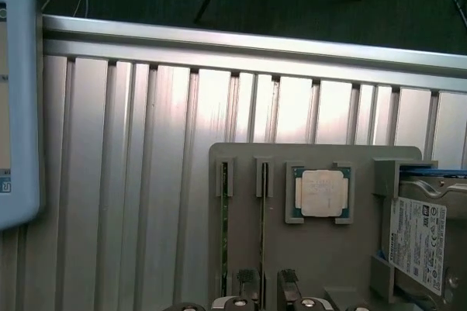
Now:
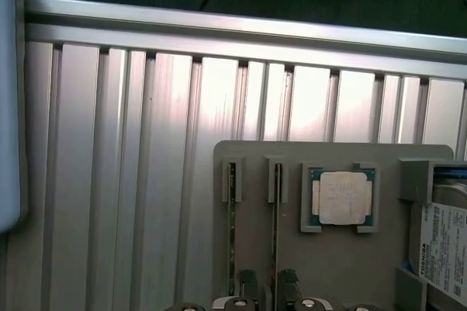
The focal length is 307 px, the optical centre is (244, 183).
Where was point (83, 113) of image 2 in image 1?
[93, 118]
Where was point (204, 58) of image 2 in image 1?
[200, 70]
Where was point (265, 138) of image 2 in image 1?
[255, 140]
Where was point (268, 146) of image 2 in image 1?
[257, 148]
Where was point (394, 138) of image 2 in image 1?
[369, 139]
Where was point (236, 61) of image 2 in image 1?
[228, 72]
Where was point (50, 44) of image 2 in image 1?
[65, 58]
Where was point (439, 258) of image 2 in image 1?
[403, 245]
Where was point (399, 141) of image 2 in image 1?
[373, 142]
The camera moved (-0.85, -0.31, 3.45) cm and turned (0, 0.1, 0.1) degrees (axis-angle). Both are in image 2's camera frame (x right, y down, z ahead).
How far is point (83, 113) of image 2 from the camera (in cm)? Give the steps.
Same point in image 1: (93, 118)
Lens distortion: small
Without the rotation = (93, 118) rotated by (0, -0.1, -0.1) degrees = (92, 118)
Shift in x = 92 − 83 = 9 px, too small to triangulate
Depth by eye ≈ 26.2 cm
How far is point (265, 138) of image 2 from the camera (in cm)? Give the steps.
Same point in image 1: (255, 140)
Lens distortion: small
Without the rotation = (255, 140) rotated by (0, -0.1, -0.1) degrees = (254, 140)
Shift in x = 254 − 265 = -11 px
Pixels from centre = 254 − 244 = 10 px
Depth = (focal length × move right − pixels from centre × move ahead) ÷ shift = (307 × (-0.85) − 10 × 3.45) ÷ (-11) = (-260.95 − 34.5) ÷ (-11) = -295.45 ÷ (-11) = 26.9 cm
